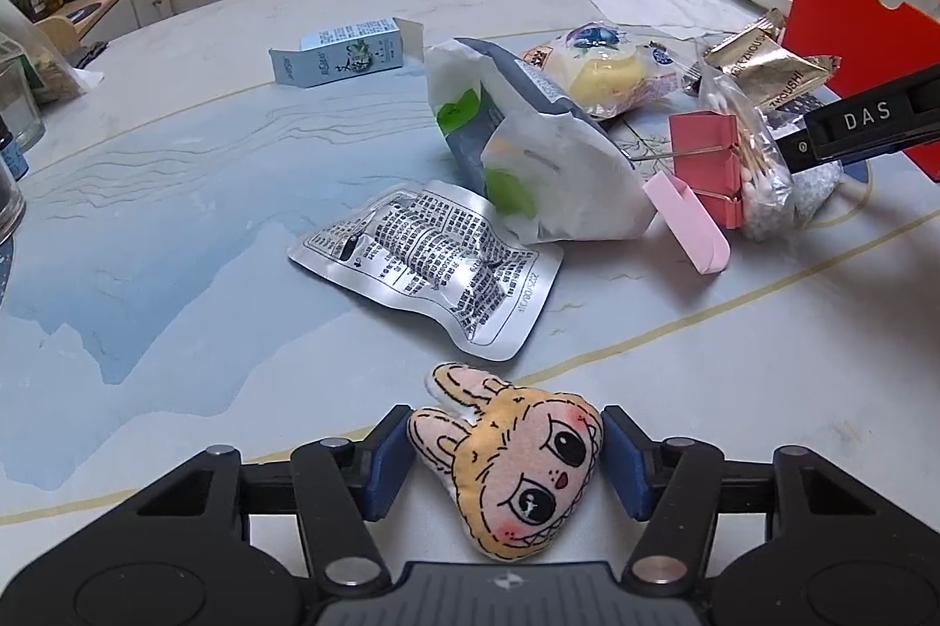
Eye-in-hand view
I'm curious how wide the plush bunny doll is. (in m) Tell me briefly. Roughly 0.047 m.
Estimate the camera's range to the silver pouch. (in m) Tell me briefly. That's 0.197 m.
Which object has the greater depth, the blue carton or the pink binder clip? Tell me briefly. That's the blue carton.
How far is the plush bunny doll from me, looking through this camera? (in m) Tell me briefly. 0.127 m or so.
